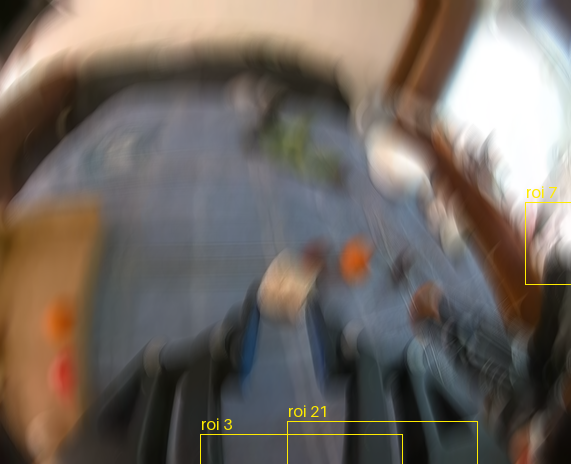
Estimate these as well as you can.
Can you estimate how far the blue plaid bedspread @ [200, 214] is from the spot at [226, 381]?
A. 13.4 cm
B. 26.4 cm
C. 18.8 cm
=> C.
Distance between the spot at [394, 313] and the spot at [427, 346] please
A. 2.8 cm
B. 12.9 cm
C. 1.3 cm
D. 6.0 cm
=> D.
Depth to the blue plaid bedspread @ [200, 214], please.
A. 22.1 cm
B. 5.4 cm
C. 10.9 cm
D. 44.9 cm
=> A.
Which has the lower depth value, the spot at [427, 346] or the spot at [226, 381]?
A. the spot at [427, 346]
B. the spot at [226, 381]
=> B.
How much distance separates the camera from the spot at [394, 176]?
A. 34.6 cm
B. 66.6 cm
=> A.
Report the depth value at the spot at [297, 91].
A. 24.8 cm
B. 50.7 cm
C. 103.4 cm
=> C.
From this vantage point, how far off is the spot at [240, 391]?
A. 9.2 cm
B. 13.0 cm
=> B.
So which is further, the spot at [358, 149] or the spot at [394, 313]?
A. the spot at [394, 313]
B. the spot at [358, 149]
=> B.
